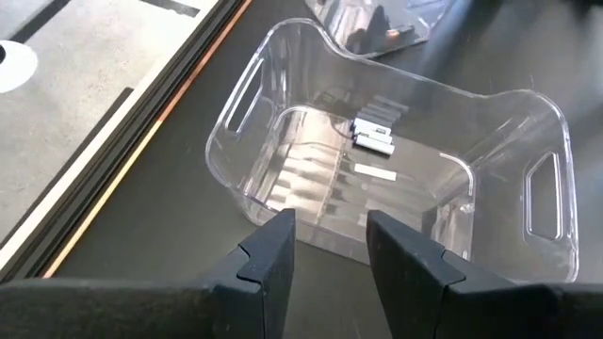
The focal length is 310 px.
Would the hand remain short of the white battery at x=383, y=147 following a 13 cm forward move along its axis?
yes
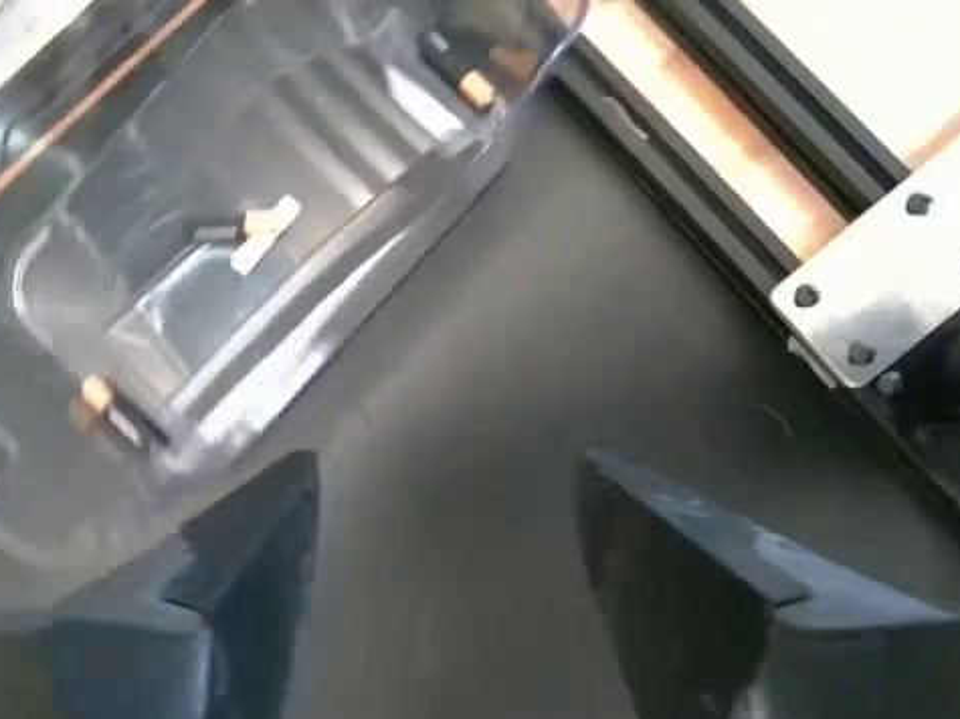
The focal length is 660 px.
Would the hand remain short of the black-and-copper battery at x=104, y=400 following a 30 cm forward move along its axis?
no
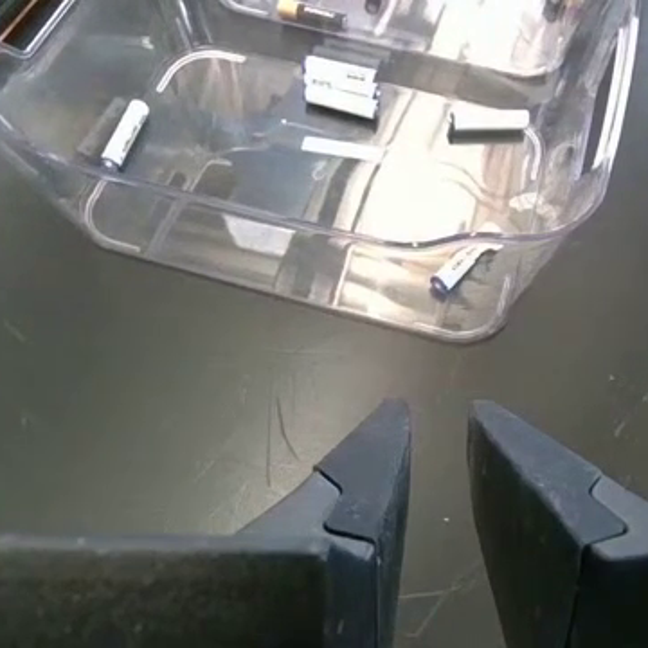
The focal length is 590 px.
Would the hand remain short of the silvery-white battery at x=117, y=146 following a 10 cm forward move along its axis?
yes
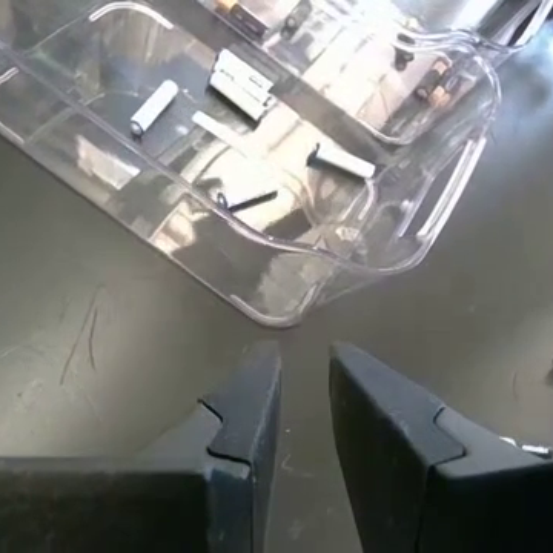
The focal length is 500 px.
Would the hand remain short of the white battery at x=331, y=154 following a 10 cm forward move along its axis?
yes
